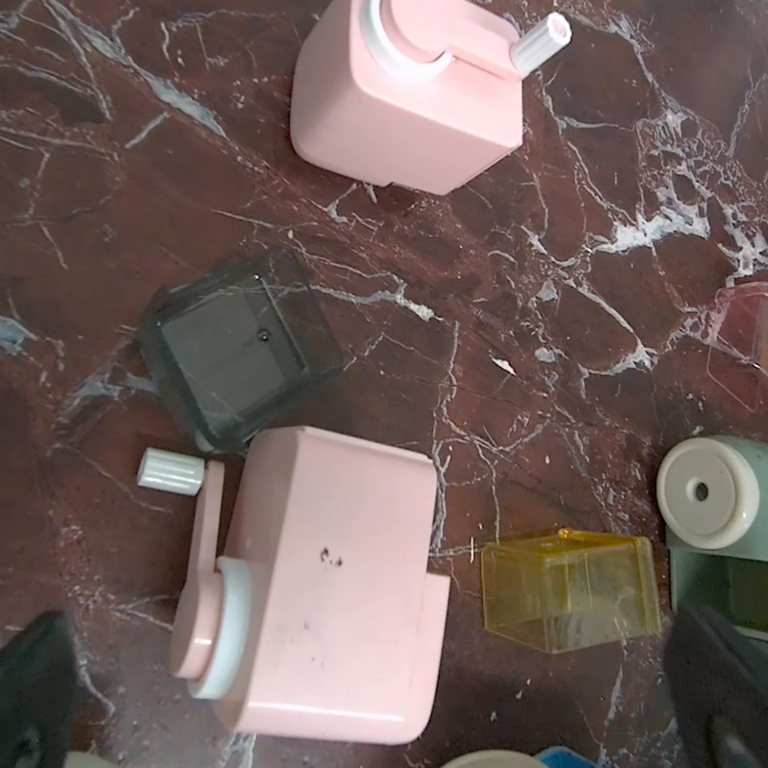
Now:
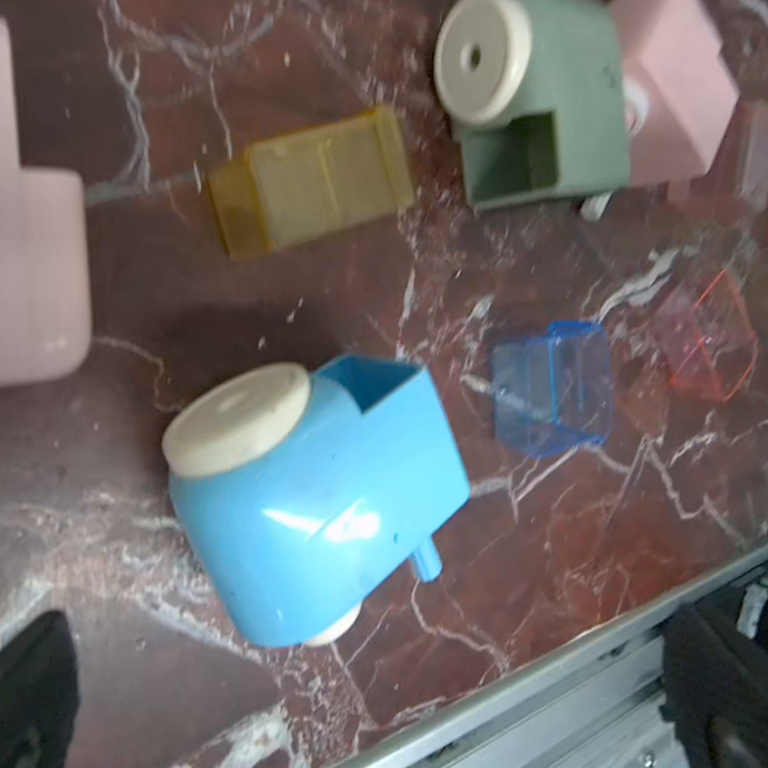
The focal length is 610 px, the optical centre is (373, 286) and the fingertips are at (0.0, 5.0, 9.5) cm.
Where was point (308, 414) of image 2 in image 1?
out of view
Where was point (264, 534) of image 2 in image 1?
out of view
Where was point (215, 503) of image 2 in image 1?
out of view
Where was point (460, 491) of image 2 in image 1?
out of view
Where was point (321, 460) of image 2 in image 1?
out of view
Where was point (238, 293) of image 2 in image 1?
[484, 662]
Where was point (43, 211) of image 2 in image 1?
[431, 609]
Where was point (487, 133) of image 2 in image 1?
[701, 554]
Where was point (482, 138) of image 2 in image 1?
[693, 554]
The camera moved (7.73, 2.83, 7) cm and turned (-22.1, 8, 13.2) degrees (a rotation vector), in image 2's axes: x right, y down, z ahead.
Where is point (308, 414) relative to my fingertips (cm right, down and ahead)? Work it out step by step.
Match in image 1: out of view, so can't triangulate
Depth by eye ≈ 18.1 cm
Right of the camera ≈ -2.0 cm
Down from the camera ≈ 3.6 cm
Offset = (right, down, depth) - fingertips = (-2.0, 3.6, 18.1) - (0.0, 5.0, 9.5) = (-2.0, -1.4, 8.6) cm
Is that point where the fingertips would close? no
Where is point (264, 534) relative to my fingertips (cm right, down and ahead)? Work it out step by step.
Match in image 1: out of view, so can't triangulate
Depth by eye ≈ 17.0 cm
Right of the camera ≈ -3.0 cm
Down from the camera ≈ 6.5 cm
Offset = (right, down, depth) - fingertips = (-3.0, 6.5, 17.0) - (0.0, 5.0, 9.5) = (-3.0, 1.5, 7.5) cm
Is that point where the fingertips would close? no
